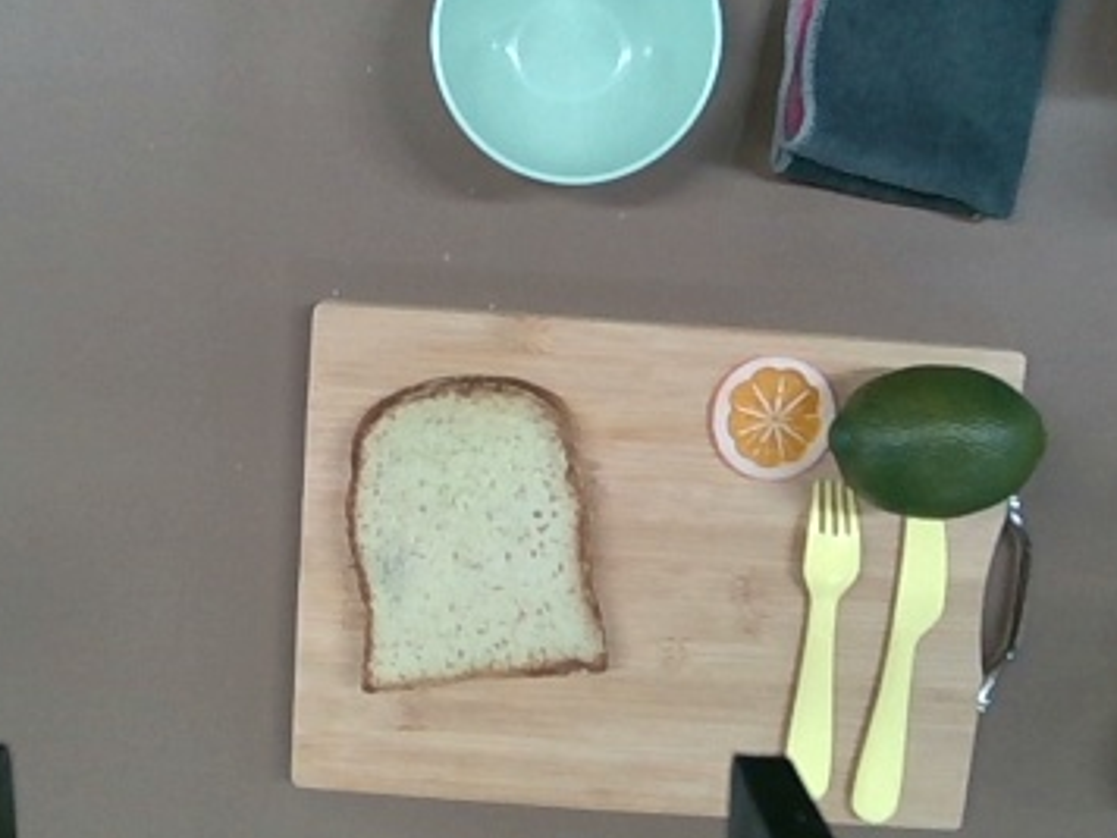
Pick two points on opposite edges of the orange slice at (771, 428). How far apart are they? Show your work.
Actual span ≈ 5.6 cm
Edges: (771, 359), (771, 478)
Span in the image = 478 - 359 = 119 px
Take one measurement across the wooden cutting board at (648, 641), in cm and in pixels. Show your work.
Actual span ≈ 24.0 cm
Edges: (637, 812), (670, 326)
Span in the image = √((670 - 637)² + (812 - 326)²) = 487 px
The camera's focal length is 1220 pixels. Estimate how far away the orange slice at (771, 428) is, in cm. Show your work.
Depth = focal length · actual span / span in the image = 1220 · 5.6 / 119 = 57.4 cm
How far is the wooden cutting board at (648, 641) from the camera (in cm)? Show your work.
Depth = focal length · actual span / span in the image = 1220 · 24.0 / 487 = 60.1 cm
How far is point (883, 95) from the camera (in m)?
0.529
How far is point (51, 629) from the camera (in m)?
0.596
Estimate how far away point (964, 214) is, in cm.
56.1
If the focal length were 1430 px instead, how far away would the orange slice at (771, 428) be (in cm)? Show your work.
Depth = focal length · actual span / span in the image = 1430 · 5.6 / 119 = 67.3 cm
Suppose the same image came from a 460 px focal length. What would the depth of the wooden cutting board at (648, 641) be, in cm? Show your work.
Depth = focal length · actual span / span in the image = 460 · 24.0 / 487 = 22.7 cm
